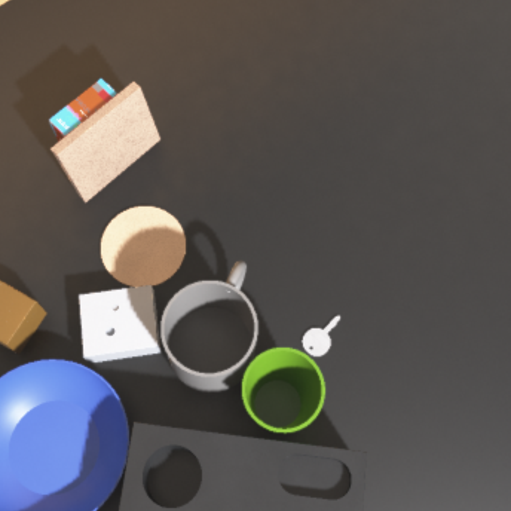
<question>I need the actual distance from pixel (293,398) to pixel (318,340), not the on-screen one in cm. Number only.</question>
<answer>6.4</answer>
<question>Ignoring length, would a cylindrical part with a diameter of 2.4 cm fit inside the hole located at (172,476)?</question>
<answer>Yes.</answer>
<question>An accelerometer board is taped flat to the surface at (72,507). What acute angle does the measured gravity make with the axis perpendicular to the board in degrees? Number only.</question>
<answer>44</answer>
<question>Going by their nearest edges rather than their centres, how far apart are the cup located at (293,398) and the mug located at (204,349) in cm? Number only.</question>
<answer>0.6</answer>
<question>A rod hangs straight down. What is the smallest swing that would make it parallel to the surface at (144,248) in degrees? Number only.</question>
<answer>90</answer>
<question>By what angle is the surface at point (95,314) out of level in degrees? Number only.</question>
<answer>0</answer>
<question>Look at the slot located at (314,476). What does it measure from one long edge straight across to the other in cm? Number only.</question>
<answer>3.5</answer>
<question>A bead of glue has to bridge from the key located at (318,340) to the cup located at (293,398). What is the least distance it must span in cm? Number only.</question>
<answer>3.4</answer>
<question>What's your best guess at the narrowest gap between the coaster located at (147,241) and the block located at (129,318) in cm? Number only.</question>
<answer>0.7</answer>
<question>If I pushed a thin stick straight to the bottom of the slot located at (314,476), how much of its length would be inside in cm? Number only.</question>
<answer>1.3</answer>
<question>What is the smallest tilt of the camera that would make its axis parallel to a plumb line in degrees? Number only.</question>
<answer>17</answer>
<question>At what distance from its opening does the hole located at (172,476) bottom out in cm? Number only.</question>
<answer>4.8</answer>
